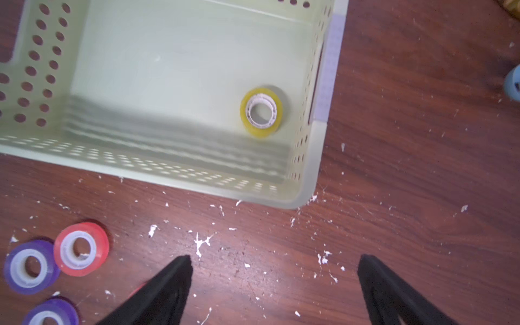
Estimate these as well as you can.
### You're trying to reach the pale green storage box located at [129, 78]. Move left or right?
A: left
B: right
A

### How far does the arm still need to advance before the fingertips are even with the pale green storage box located at [129, 78]?
A: 555 mm
B: 315 mm
C: 179 mm
C

### Q: Based on the wrist camera image, which vertical direction must the end effector shift to point directly at the pale green storage box located at [129, 78]?
A: up
B: down
A

